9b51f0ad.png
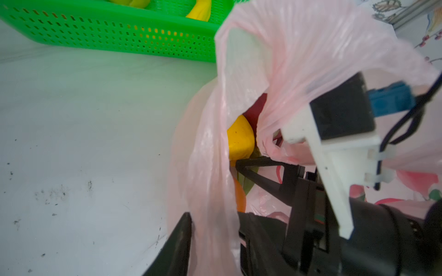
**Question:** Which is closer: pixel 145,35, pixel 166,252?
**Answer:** Pixel 166,252.

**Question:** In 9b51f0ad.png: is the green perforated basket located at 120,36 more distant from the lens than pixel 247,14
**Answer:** Yep.

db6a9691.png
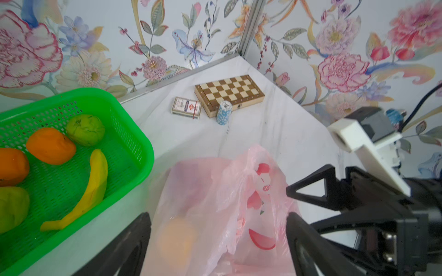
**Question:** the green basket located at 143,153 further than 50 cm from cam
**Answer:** Nope.

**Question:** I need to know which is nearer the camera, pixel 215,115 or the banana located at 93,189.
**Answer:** The banana located at 93,189.

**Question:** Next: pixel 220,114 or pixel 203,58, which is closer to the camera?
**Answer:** Pixel 220,114.

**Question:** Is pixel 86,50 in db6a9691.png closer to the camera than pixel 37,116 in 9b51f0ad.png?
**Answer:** Nope.

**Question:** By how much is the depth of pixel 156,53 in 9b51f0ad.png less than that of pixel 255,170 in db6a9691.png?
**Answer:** 5.9 cm.

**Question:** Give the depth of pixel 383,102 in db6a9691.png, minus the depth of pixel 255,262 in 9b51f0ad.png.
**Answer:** 45.6 cm.

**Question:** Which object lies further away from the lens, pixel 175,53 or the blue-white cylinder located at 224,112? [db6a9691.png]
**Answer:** Pixel 175,53.

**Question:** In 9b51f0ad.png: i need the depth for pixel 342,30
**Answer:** 7.5 cm.

